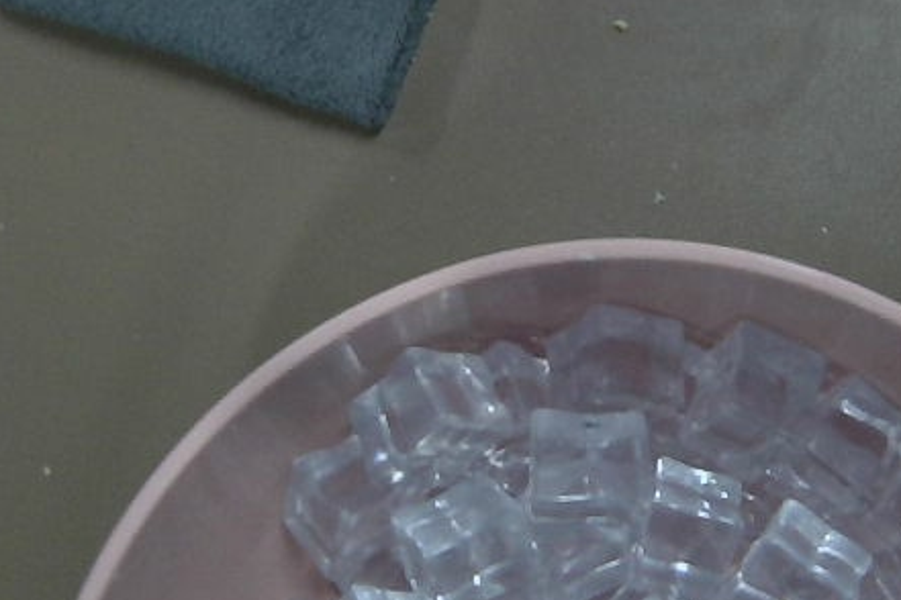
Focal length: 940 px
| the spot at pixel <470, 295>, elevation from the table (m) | 0.081 |
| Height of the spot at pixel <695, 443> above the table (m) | 0.056 |
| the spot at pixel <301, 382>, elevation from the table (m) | 0.084 |
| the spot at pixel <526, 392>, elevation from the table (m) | 0.060 |
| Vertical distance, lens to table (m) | 0.259 |
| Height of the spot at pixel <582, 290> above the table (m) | 0.077 |
